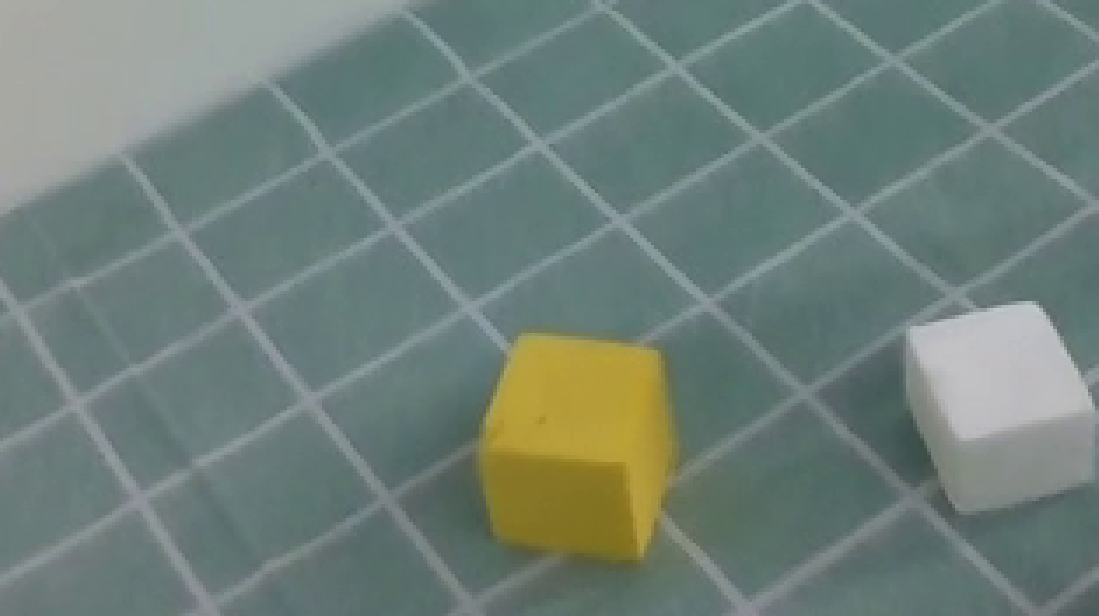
Input: If a line-scan sensor read this frame column by column starting from the right edge, which would it capture first, the white cube at (995, 386) or the yellow cube at (582, 446)?
Output: the white cube
Input: Counting sideways only, which of the white cube at (995, 386) or the yellow cube at (582, 446) sits farther from the right side of the frame?
Output: the yellow cube
